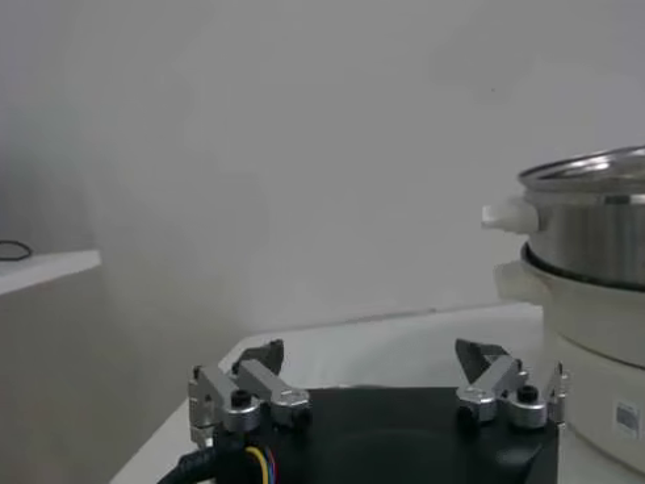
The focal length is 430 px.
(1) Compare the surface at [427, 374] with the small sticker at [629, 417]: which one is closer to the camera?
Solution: The small sticker at [629, 417] is the nearer one.
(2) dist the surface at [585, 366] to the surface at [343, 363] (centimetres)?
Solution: Just about 32.1 cm.
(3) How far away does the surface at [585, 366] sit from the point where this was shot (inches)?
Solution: 12.0 in.
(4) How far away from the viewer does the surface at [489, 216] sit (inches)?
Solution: Estimated at 14.0 in.
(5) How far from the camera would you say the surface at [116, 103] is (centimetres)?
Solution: 72.5 cm.
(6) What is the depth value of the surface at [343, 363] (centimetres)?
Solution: Somewhere near 57.2 cm.
